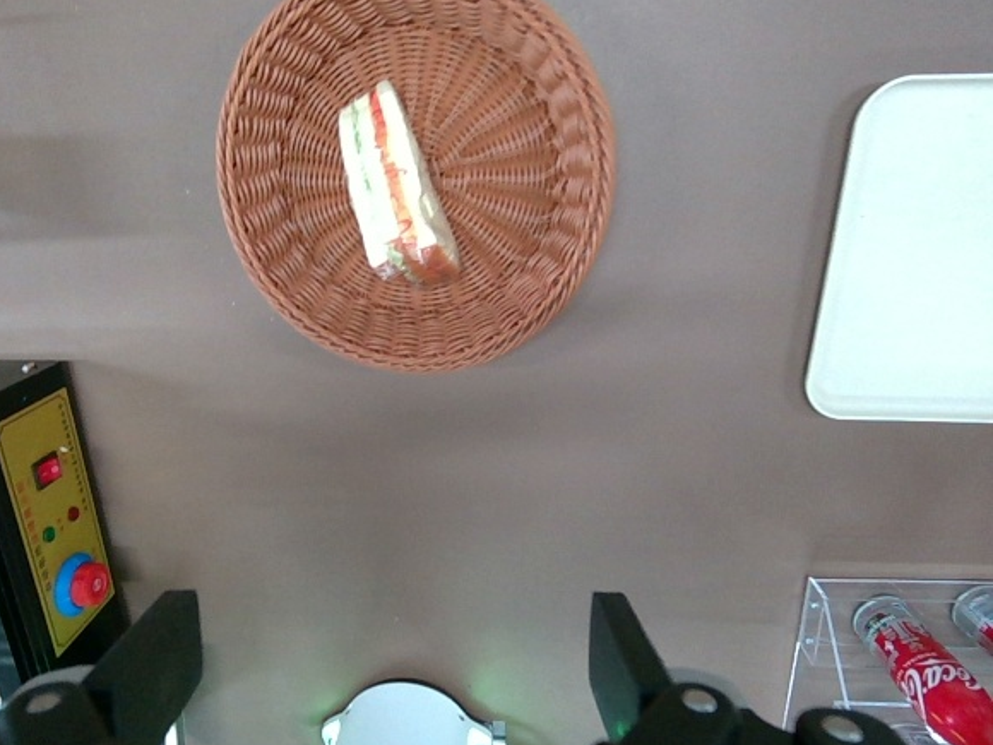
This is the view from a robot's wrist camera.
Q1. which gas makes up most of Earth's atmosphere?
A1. Nitrogen makes up most of Earth's atmosphere.

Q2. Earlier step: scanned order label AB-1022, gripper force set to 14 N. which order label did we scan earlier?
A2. The order label scanned was AB-1022.

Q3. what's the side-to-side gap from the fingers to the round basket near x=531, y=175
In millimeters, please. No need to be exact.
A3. 78 to the right

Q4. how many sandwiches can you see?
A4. There is one sandwich.

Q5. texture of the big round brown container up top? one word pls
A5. Woven

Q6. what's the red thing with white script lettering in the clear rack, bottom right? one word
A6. Bottle

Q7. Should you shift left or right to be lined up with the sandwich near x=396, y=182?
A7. left

